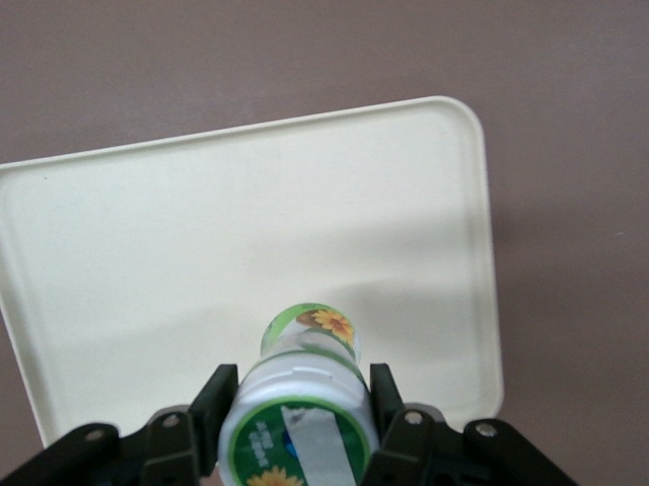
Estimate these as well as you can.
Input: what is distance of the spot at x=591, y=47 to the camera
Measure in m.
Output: 0.280 m
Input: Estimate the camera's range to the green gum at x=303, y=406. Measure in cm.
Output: 11.9 cm
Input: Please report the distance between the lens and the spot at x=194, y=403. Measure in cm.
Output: 11.7 cm
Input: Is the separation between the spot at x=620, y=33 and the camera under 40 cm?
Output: yep
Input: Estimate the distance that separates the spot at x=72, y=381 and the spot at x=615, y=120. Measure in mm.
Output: 477 mm
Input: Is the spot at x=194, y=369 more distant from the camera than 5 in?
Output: yep
